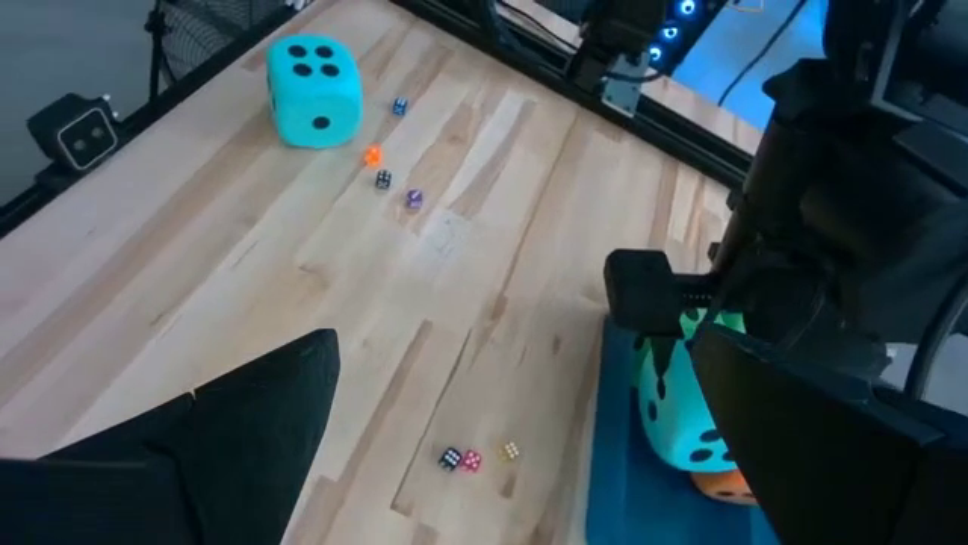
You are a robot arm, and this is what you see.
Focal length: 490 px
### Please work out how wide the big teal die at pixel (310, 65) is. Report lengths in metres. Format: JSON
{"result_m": 0.083}

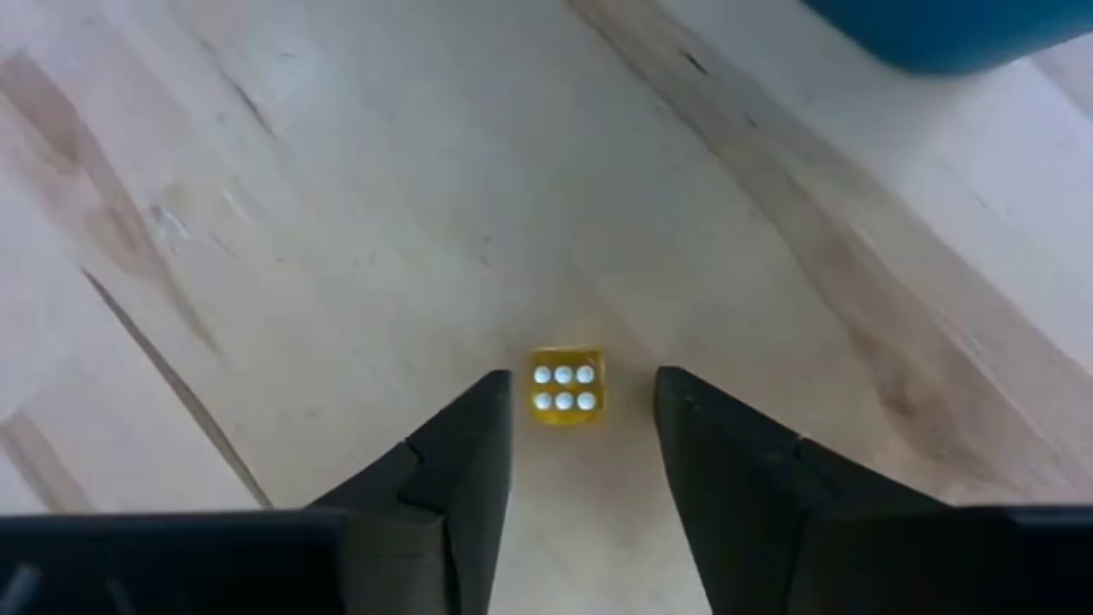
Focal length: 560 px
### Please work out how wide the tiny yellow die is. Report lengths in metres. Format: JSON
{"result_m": 0.014}

